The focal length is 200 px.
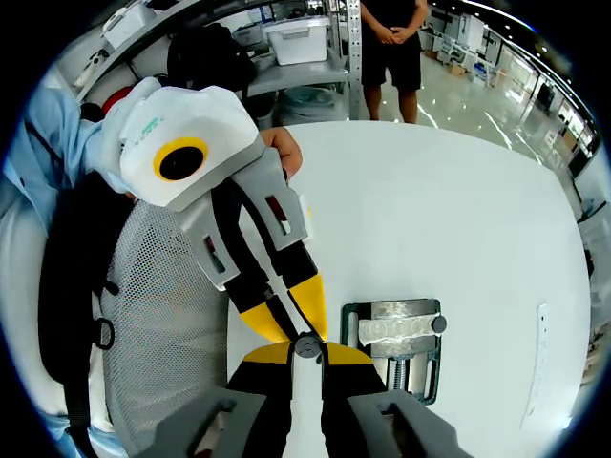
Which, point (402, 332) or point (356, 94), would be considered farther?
point (356, 94)

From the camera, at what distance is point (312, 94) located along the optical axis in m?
1.08

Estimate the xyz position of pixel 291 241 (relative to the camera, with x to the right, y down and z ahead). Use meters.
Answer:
(-0.010, -0.001, 0.122)

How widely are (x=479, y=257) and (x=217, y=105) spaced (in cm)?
37.3

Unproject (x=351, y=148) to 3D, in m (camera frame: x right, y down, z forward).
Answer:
(0.083, -0.182, 0.349)

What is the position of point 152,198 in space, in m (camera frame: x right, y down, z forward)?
(-0.085, -0.024, 0.084)

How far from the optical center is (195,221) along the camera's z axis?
120 millimetres

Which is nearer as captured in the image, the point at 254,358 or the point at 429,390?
the point at 254,358

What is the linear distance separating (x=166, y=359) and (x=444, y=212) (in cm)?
49.1

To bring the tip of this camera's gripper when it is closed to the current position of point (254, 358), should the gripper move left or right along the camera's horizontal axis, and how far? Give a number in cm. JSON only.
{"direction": "left", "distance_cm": 2.9}

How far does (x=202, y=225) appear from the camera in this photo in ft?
0.40

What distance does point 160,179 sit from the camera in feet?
0.25

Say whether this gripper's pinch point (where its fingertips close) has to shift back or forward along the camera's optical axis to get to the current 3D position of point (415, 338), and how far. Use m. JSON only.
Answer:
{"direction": "forward", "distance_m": 0.054}

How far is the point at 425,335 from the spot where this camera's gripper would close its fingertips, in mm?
141

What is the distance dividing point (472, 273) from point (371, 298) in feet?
0.57

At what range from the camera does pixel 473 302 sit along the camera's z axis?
0.22m

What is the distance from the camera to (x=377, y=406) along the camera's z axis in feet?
0.15

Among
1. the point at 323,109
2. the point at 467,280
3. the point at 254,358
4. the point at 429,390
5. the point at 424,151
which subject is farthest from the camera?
the point at 323,109

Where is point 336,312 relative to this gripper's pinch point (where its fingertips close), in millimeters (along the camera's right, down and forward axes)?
(32, 26, 118)

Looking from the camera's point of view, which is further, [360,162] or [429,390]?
[360,162]

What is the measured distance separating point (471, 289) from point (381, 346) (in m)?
0.18

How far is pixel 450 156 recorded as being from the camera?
12.67 inches

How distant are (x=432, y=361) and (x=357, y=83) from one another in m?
0.93

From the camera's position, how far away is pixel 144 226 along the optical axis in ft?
0.63

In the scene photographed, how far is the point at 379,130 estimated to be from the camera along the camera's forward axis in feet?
1.20

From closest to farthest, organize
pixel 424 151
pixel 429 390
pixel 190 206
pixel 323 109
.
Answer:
pixel 190 206 < pixel 429 390 < pixel 424 151 < pixel 323 109

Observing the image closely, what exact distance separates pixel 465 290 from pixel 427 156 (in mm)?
263
